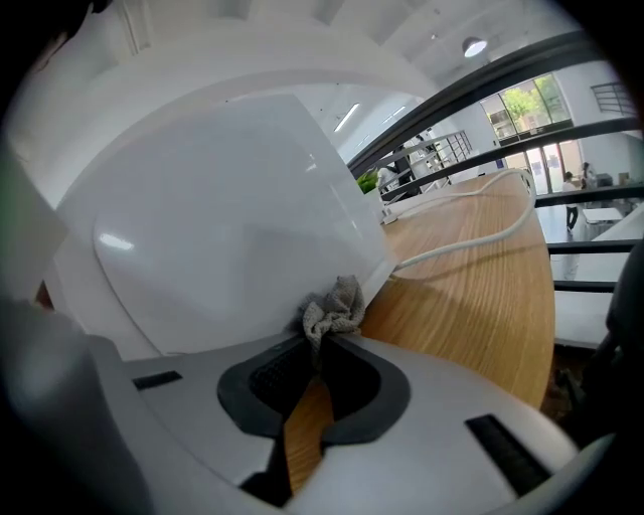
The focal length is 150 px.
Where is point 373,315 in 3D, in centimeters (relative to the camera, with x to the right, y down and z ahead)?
(5.8, 6.6, 15.8)

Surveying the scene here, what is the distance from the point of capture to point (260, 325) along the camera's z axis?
96 millimetres

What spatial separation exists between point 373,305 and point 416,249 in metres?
0.12

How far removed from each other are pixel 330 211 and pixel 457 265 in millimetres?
151

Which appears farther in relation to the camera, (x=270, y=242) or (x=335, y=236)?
(x=335, y=236)

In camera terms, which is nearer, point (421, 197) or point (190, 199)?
point (190, 199)

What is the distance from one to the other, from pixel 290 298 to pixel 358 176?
0.85m

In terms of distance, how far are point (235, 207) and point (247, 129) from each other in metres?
0.07

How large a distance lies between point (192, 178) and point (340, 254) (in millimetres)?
129

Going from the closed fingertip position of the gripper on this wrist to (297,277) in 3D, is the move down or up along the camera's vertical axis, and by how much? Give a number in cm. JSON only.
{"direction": "up", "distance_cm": 3.7}

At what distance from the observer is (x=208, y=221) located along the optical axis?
83mm

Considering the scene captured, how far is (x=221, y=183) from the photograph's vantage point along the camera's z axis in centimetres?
8.8

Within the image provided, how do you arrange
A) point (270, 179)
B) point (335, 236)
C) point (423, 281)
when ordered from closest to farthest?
point (270, 179) → point (335, 236) → point (423, 281)

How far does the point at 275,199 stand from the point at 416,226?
28.7 centimetres

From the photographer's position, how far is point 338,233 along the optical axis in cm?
13.5

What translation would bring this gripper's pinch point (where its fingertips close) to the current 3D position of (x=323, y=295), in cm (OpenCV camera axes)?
(0.9, -1.9, 2.2)

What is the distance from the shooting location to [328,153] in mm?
136

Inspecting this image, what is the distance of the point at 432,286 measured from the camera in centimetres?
13.9

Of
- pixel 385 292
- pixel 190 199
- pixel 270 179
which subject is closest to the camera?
pixel 190 199

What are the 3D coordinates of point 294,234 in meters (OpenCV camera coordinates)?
(-0.020, -0.016, 0.113)

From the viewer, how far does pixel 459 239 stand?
166mm

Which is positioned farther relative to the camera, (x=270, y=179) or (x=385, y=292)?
(x=385, y=292)

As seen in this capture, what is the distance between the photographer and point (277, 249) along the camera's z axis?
4.17 inches

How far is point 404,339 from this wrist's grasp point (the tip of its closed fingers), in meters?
0.08

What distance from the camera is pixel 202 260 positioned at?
8.0cm

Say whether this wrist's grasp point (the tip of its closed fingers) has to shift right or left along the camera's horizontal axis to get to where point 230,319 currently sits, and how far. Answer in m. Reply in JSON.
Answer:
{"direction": "left", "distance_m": 0.051}

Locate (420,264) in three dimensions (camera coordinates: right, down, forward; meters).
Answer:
(0.130, 0.011, 0.180)
